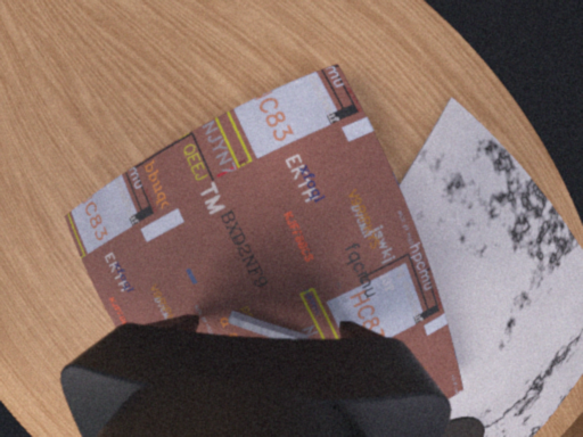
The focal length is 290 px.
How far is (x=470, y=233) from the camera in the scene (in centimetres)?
15.4

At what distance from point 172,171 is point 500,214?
0.20 m

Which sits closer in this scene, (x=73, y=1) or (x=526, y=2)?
(x=73, y=1)

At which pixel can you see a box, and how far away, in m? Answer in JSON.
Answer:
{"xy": [270, 229], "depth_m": 0.131}

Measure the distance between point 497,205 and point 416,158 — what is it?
2.62 inches

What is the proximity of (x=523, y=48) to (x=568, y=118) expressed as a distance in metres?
0.43

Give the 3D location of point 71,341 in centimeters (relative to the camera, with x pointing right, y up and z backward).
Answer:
(-17.6, -9.9, -16.7)

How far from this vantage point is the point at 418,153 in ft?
0.50

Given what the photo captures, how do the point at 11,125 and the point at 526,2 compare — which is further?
the point at 526,2

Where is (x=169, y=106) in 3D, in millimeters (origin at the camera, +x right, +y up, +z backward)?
(-73, 67, -152)

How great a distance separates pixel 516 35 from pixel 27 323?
1.79 meters

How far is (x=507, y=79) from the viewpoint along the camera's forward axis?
2.978 feet

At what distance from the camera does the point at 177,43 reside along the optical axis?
14.8cm

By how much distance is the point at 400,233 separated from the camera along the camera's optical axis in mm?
131

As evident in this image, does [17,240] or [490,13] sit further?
[490,13]

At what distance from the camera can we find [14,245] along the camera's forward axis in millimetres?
161

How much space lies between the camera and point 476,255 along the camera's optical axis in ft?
0.51

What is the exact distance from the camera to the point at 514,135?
15.1cm
